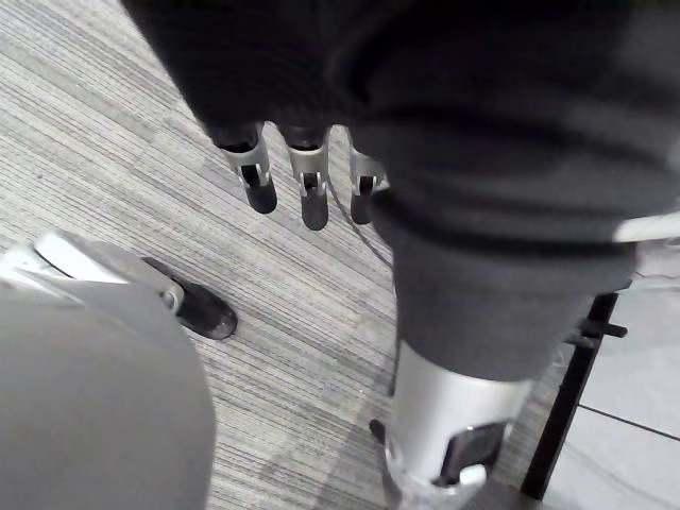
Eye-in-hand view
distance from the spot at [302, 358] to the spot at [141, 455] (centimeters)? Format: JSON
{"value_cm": 41.3}
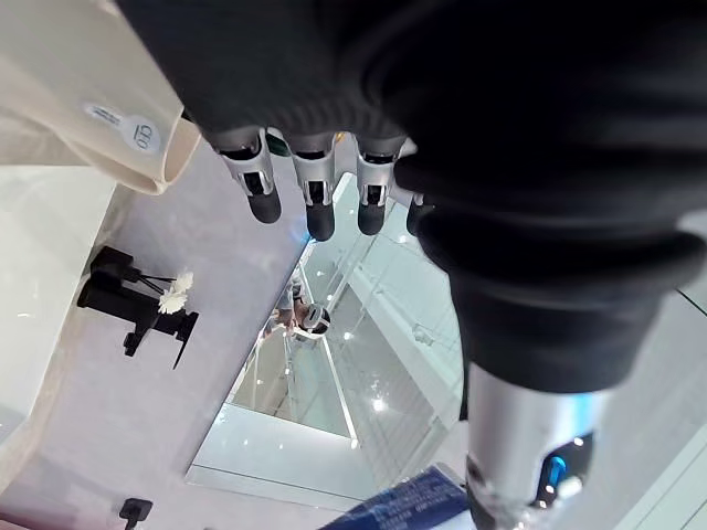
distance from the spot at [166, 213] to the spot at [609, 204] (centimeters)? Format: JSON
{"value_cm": 66.3}
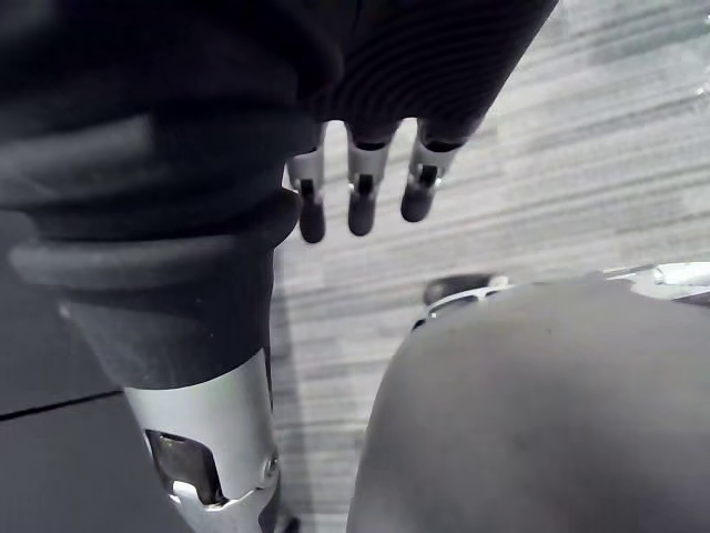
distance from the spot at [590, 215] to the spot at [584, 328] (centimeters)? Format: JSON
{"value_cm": 47.1}
